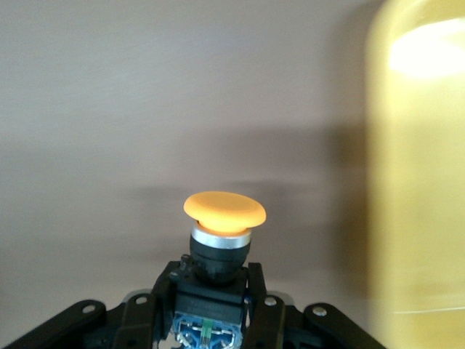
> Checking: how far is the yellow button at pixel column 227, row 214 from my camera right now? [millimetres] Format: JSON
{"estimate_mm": 123}
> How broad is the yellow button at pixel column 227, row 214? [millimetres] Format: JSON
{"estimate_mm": 37}
